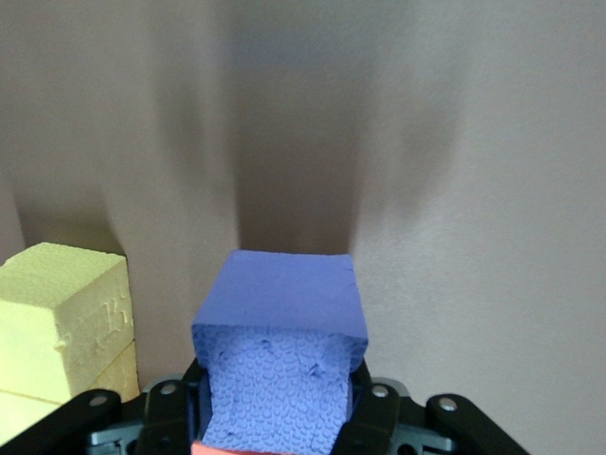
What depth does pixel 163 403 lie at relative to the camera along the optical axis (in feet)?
0.352

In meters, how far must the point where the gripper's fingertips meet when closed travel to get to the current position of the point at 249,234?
0.076

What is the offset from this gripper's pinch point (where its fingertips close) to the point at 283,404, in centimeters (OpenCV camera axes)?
(0.2, 0.0, -3.3)

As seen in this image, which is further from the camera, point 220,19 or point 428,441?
point 220,19

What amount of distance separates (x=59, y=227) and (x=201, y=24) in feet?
0.494

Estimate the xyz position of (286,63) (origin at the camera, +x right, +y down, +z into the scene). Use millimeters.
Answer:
(-9, -78, 170)

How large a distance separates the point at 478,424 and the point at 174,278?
0.181 metres

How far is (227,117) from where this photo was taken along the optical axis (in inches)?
7.21

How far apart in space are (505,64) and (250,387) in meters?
0.166

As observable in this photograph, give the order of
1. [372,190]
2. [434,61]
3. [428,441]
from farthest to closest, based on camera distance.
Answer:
[372,190] → [434,61] → [428,441]

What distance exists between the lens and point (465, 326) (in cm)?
20.5

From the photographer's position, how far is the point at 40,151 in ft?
0.680

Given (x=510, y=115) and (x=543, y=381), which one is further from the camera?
(x=543, y=381)

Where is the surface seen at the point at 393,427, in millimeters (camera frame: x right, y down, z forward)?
(24, 53, 99)

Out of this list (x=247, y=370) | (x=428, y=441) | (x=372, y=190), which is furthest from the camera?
(x=372, y=190)

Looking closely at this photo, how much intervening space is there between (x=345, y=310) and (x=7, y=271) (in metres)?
0.186

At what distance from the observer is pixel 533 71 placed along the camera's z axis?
155 mm

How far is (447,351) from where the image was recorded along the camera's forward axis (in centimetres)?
21.2

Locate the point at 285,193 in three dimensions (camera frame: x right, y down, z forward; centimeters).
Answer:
(-1.1, -2.0, 19.3)

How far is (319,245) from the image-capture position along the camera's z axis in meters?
0.201

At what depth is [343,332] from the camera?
12.2cm

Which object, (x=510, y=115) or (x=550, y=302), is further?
(x=550, y=302)

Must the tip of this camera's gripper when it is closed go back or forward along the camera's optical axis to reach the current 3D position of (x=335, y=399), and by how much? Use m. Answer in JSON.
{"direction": "back", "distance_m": 0.035}

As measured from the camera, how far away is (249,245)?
0.208 metres

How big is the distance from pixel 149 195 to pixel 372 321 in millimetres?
147

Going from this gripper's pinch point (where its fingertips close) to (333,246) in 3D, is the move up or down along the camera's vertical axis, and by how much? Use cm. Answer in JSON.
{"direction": "up", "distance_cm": 5.4}

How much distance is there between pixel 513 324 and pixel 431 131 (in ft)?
0.381
